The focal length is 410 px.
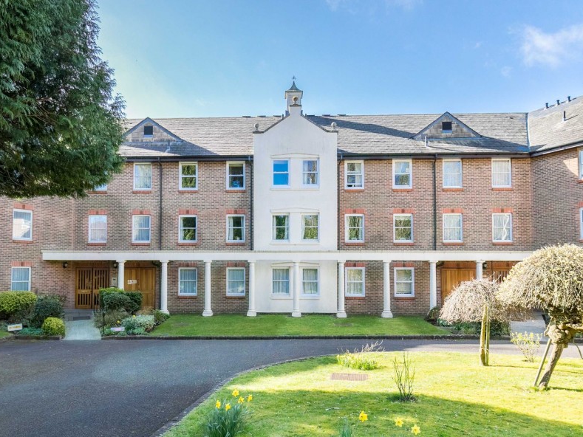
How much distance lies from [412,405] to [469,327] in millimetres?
11252

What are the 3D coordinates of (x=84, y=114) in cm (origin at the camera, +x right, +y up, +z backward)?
(-381, 192, -744)

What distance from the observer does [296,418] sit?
249 inches

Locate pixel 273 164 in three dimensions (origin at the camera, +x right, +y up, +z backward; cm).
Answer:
(-98, 284, -2191)

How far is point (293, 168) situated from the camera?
21.8 m

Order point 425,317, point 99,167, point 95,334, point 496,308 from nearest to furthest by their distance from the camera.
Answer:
point 99,167, point 496,308, point 95,334, point 425,317

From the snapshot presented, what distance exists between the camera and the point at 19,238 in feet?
63.3

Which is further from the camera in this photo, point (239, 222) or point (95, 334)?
point (239, 222)

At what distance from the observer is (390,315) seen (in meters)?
20.4

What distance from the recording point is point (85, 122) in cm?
751

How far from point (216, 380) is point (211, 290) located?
1232cm

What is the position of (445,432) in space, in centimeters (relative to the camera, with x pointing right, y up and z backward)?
(215, -303, -588)

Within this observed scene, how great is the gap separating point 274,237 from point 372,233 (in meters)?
5.13

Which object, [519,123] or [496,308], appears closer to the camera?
[496,308]

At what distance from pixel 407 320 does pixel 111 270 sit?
1562 centimetres

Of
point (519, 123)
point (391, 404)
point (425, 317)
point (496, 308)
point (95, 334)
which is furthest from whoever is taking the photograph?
point (519, 123)

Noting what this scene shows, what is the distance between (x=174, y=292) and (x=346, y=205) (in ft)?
33.6

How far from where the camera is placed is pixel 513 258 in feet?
66.1

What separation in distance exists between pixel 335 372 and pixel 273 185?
13.4 metres

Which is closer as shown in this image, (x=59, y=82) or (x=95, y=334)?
(x=59, y=82)

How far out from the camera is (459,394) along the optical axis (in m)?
7.87

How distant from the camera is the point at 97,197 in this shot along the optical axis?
22.3 m

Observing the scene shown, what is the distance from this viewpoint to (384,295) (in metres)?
20.6
